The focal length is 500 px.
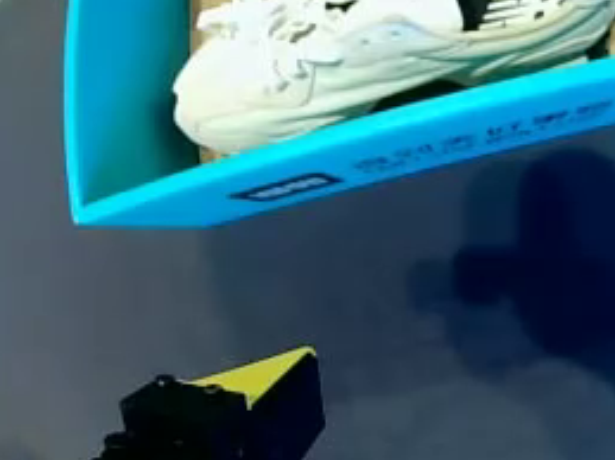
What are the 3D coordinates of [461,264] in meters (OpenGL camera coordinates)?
(0.100, -0.023, -0.317)

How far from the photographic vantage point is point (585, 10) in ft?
0.642

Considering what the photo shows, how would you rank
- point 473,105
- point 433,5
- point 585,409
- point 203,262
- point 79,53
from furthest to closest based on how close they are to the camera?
point 203,262
point 585,409
point 79,53
point 433,5
point 473,105

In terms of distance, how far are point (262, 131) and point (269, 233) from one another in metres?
0.093

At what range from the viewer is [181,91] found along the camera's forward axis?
317 millimetres

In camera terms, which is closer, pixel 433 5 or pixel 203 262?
pixel 433 5

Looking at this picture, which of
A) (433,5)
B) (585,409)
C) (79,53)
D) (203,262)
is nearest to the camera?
(433,5)

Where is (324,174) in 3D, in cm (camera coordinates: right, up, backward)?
(0.9, 2.9, -26.7)

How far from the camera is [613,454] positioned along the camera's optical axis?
0.281 meters

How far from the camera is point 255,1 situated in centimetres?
26.2

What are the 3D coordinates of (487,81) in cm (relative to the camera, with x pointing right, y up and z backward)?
(9.7, 8.2, -25.3)

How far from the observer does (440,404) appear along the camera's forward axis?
325 mm

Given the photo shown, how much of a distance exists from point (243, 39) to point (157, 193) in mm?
107

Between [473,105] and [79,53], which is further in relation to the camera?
[79,53]

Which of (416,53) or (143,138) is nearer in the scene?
(416,53)

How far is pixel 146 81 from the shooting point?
33.1cm

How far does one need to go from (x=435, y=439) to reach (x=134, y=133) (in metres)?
0.287

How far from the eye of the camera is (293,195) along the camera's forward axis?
31.6 cm

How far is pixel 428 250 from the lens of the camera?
0.324 meters

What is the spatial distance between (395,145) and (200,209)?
0.428ft

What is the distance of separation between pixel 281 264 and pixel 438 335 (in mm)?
121

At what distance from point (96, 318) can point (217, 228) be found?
0.167 metres

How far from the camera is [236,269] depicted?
37.7 cm
